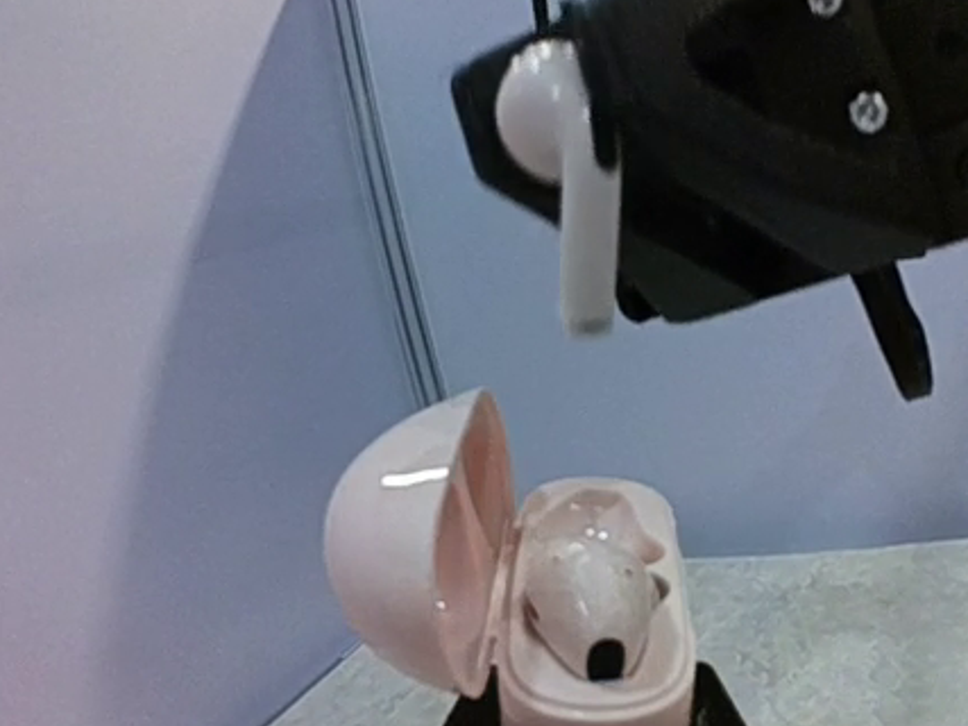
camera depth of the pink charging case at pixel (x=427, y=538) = 6.9 cm.
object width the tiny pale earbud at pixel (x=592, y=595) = 1.3 cm.
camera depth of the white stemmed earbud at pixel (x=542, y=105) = 8.1 cm.
